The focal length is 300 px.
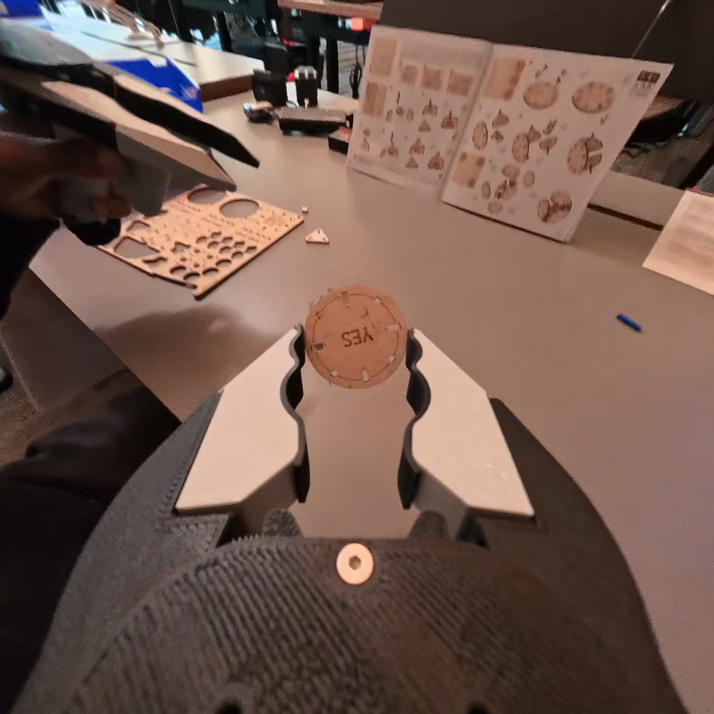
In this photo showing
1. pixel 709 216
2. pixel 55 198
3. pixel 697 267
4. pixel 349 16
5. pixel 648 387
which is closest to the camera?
pixel 55 198

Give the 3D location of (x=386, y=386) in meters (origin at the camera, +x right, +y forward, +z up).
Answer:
(0.025, 0.254, -0.025)

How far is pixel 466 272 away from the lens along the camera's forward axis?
35.1 centimetres

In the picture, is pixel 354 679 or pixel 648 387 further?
pixel 648 387

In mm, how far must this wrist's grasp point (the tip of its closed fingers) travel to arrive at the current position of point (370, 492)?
118

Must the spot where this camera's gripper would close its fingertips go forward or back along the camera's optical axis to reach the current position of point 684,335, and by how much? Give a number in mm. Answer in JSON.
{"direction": "forward", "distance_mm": 147}

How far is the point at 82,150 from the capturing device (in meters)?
0.19

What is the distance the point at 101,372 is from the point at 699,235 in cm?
126.9

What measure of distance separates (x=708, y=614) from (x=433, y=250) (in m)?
0.36

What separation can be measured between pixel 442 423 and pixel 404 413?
6.31 inches

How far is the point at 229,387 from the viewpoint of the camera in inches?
3.73

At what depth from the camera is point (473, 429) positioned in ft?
0.26

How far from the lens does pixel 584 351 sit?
0.930 ft

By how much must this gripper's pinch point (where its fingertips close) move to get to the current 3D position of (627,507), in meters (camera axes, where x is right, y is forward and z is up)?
(0.184, 0.050, -0.116)

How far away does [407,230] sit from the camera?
1.315ft

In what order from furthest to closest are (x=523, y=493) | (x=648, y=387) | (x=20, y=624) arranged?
(x=648, y=387) → (x=20, y=624) → (x=523, y=493)

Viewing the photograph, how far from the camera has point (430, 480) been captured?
0.07 m

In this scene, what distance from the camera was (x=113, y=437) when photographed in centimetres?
33.4

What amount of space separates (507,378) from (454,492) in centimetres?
22.8

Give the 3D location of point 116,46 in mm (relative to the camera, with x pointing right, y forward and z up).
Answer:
(-718, 895, 928)

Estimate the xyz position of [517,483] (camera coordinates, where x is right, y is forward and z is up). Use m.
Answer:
(0.036, 0.067, -0.028)

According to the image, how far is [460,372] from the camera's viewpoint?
10.3 cm

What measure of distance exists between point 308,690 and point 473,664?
0.02m

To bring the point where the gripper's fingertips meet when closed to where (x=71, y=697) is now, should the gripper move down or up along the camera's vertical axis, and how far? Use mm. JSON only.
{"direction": "down", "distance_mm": 59}

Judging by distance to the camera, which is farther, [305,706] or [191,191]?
[191,191]

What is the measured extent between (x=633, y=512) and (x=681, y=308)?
259 millimetres

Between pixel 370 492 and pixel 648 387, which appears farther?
pixel 648 387
